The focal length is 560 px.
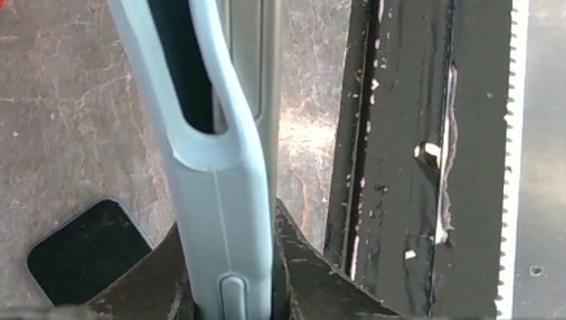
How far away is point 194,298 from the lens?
0.268 feet

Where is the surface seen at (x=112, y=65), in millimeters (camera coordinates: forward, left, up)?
(378, 118, 65)

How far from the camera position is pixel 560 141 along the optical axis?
46.0 centimetres

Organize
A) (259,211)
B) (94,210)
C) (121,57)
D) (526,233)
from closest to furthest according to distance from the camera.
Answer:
(259,211), (94,210), (121,57), (526,233)

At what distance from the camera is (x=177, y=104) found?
0.060 meters

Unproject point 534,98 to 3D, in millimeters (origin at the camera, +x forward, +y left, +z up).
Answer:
(459, -199, 50)

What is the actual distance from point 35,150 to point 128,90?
73 mm

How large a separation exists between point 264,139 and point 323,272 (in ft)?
0.114

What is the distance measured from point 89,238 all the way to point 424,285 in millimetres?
237

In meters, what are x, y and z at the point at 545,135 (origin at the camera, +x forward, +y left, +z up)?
(0.457, -0.206, 0.020)

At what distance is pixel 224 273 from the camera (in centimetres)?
7.5

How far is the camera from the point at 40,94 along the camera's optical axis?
0.363 meters

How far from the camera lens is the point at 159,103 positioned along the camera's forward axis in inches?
2.34

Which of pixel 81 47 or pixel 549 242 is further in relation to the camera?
pixel 549 242

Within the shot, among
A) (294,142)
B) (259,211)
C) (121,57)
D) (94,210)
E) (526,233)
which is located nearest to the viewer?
(259,211)

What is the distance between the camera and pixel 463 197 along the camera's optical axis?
43.1 centimetres

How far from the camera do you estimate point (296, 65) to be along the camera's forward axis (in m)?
0.413

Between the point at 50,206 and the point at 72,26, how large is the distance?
0.405ft

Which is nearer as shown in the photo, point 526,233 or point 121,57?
point 121,57

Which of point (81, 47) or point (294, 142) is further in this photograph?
point (294, 142)

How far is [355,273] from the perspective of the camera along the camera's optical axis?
40.6 centimetres

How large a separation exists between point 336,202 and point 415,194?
0.200 feet

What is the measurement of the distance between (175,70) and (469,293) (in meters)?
0.407
